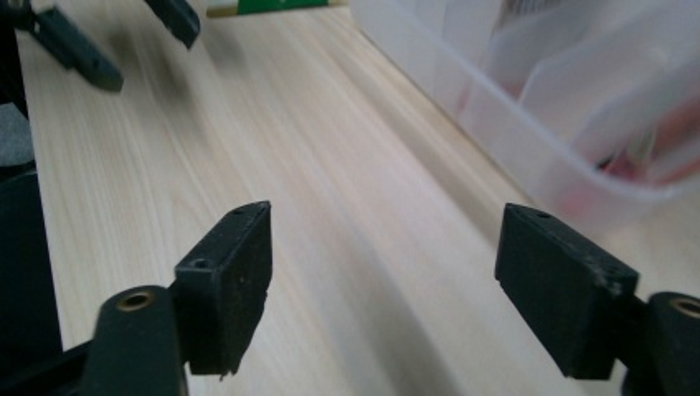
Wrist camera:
farther from camera (the surface at [530, 228] vs the tray wall at [510, 124]): tray wall at [510, 124]
farther from camera (the surface at [89, 37] vs the surface at [354, 119]): surface at [89, 37]
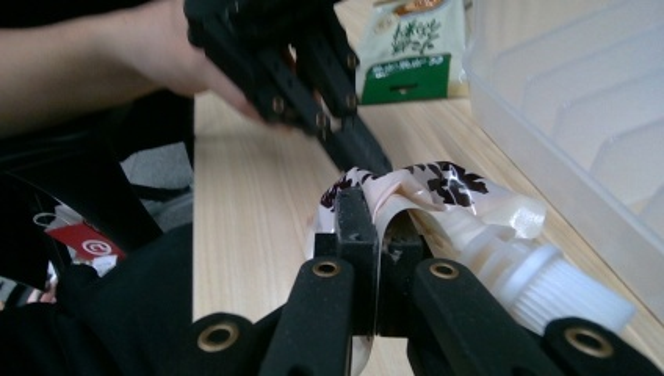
farther from camera (the surface at [595, 187] vs the white screw cap at [548, 290]): surface at [595, 187]
farther from camera (the pouch at [437, 187] vs the green snack packet at [411, 47]): green snack packet
